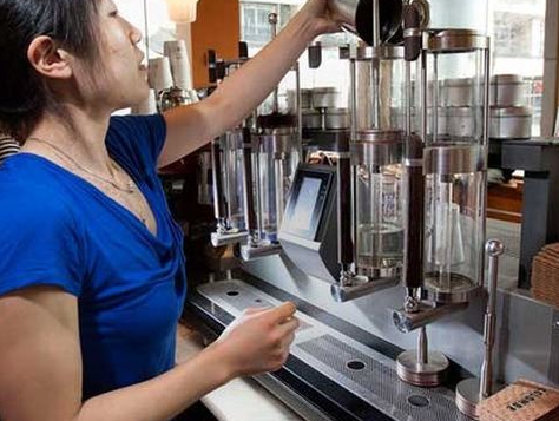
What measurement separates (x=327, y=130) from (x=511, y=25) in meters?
3.24

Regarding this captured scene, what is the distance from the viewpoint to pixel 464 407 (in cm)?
102

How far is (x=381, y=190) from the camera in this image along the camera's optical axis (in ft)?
3.96

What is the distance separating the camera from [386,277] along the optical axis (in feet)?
3.72

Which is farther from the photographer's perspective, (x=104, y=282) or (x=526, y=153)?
(x=526, y=153)

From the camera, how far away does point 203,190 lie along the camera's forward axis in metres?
1.92

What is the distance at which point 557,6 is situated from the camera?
3531 mm

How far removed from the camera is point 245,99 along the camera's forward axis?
49.2 inches

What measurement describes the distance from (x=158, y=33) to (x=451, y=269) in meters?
4.14

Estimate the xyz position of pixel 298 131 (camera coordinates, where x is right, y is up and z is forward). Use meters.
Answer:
(0.05, 0.20, 1.47)

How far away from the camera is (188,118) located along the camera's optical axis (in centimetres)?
119

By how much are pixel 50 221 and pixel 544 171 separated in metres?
0.77

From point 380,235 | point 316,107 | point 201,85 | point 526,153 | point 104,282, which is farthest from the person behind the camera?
point 201,85

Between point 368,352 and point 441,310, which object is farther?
point 368,352

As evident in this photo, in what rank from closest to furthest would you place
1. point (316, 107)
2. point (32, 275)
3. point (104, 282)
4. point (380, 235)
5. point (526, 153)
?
point (32, 275) < point (104, 282) < point (526, 153) < point (380, 235) < point (316, 107)

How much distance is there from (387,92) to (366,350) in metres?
0.57

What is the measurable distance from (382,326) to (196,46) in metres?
3.33

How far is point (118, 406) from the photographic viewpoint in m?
0.67

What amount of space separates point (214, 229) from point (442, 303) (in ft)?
3.41

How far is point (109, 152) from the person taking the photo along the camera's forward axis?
3.22 feet

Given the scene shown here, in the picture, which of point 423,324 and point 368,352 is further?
point 368,352

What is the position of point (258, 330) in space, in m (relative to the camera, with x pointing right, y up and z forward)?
(-0.03, -0.16, 0.77)

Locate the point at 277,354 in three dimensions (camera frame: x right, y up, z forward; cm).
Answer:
(0, -19, 78)
